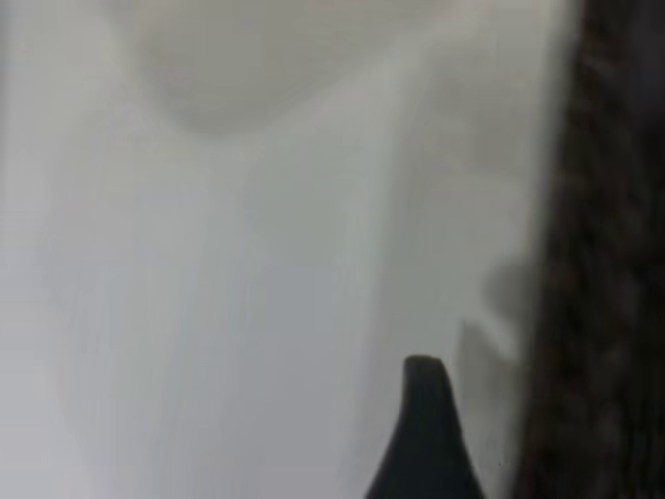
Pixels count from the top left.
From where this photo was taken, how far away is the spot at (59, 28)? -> 34.4 cm.
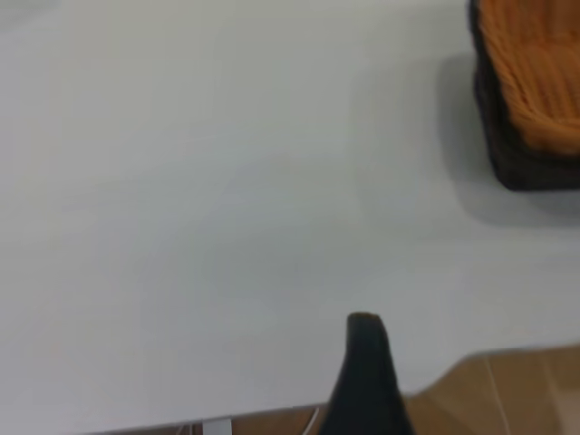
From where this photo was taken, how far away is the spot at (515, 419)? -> 126.5 cm.
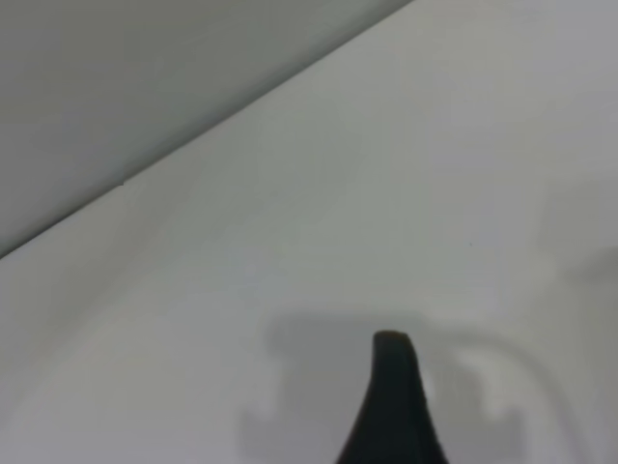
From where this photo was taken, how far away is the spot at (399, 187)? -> 37.7 cm.
